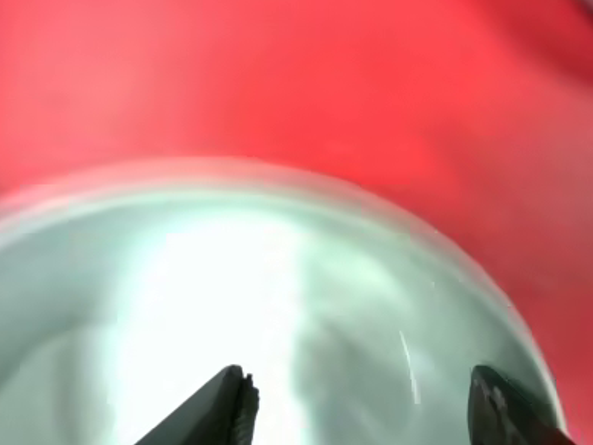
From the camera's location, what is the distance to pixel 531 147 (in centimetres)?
12.2

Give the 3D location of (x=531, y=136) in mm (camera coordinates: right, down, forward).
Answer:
(61, -23, 122)

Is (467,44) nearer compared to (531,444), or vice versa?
(531,444)

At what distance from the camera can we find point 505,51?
0.12 m

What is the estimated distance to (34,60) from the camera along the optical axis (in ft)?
0.38

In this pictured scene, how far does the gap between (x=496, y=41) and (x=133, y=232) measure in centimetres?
9.9

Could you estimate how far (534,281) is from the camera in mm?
129

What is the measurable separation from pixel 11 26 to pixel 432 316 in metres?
0.12

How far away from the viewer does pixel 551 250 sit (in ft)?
0.42

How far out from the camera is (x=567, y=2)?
0.12 metres

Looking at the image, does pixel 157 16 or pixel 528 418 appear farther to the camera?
pixel 157 16

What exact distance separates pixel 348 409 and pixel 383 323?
2.5cm

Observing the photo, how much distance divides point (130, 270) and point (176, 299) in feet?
0.04

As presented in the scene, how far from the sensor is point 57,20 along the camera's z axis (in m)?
0.12

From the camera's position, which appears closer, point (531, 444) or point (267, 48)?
point (531, 444)

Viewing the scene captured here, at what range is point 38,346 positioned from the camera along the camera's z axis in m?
0.12

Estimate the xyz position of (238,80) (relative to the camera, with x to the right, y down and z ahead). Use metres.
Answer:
(-0.013, -0.033, 0.118)

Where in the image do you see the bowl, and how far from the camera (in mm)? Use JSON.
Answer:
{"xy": [255, 320], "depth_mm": 125}
